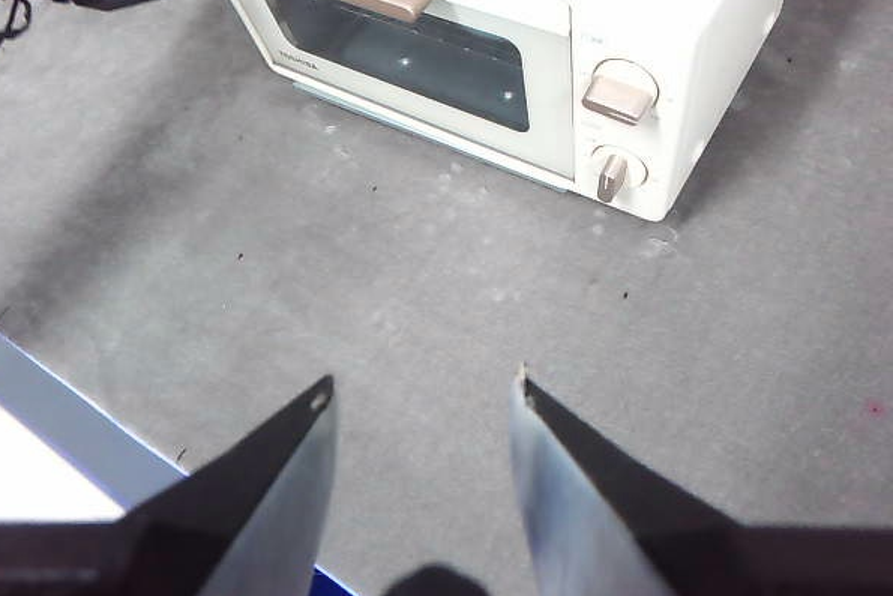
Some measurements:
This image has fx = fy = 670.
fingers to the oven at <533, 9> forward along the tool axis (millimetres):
262
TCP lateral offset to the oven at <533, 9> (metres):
right by 0.057
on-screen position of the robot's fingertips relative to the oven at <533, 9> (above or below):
below
